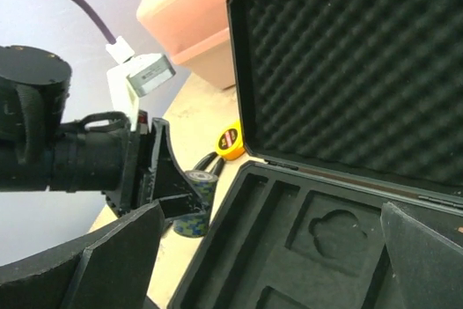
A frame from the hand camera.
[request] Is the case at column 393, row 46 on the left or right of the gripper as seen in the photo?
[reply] right
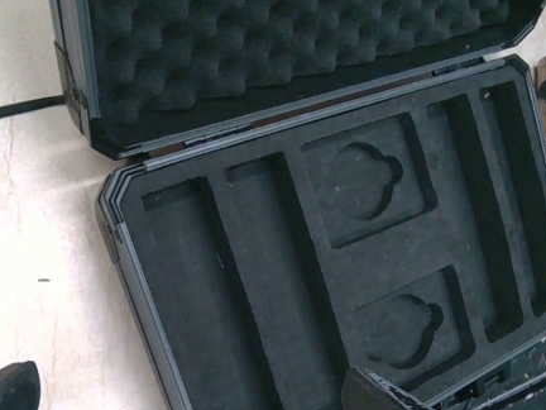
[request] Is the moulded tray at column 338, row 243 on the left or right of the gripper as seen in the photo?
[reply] right
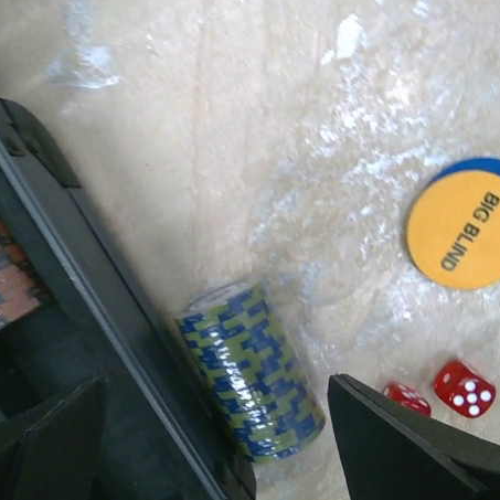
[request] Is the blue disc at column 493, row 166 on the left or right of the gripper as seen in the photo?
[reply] right
